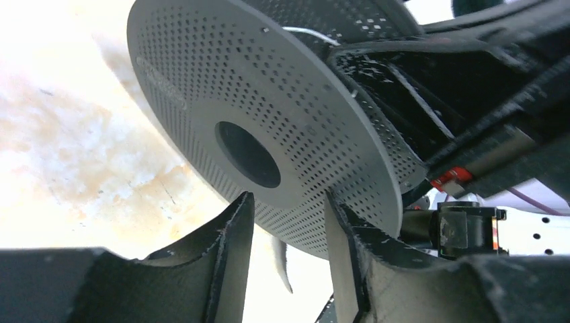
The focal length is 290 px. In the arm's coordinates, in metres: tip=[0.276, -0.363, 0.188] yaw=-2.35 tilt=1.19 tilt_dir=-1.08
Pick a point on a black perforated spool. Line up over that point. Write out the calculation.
Black perforated spool: at (240, 87)
Where the gripper would land: (186, 210)
Gap right in the picture ≈ -0.036 m (measured in the arm's xy plane; from this camera angle, the point appears right of the landing spot)
Gap up in the picture ≈ 0.048 m
Picture right, in the arm's axes = (cos(yaw), sin(yaw)) = (cos(-2.35), sin(-2.35)) = (-0.703, -0.711)
Picture up, in the arm's axes = (-sin(yaw), cos(yaw)) = (0.711, -0.703)
Move = gap right × picture right + gap up × picture up = -0.036 × (-0.703, -0.711) + 0.048 × (0.711, -0.703) = (0.059, -0.008) m
Goal = tip + move = (0.276, -0.363) + (0.059, -0.008) = (0.335, -0.371) m
Length of the move = √(0.059² + (-0.008)²) = 0.060 m
Lined up to begin with (within 0.02 m)? 0.060 ≥ 0.02, so no
